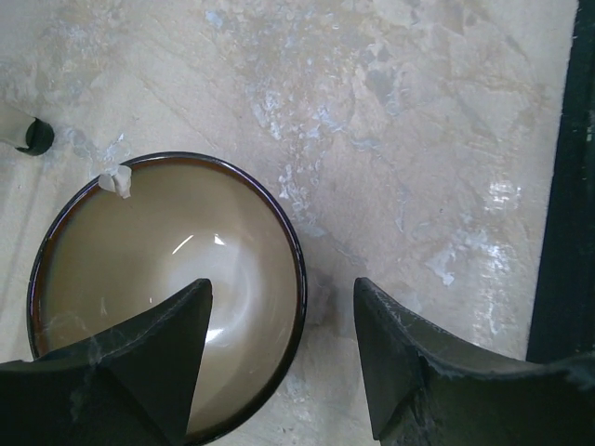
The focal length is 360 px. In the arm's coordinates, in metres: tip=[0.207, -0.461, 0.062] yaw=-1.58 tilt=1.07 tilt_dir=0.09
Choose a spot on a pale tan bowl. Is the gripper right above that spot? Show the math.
Pale tan bowl: at (197, 218)
Where the gripper would land: (300, 292)
Offset right in the image ~ -0.048 m
Offset up in the image ~ 0.037 m
Image right, in the arm's axes = (cos(yaw), sin(yaw)) = (cos(-1.58), sin(-1.58)) = (-0.009, -1.000)
Image up, in the arm's axes = (-sin(yaw), cos(yaw)) = (1.000, -0.009)
Move = offset right * image right + offset up * image up = -0.048 * (-0.009, -1.000) + 0.037 * (1.000, -0.009) = (0.037, 0.048) m
Target = tip + move = (0.207, -0.461) + (0.037, 0.048) = (0.244, -0.413) m
Distance to move = sqrt(0.037**2 + 0.048**2) = 0.061 m
Lined up (within 0.02 m)? 0.061 >= 0.02, so no
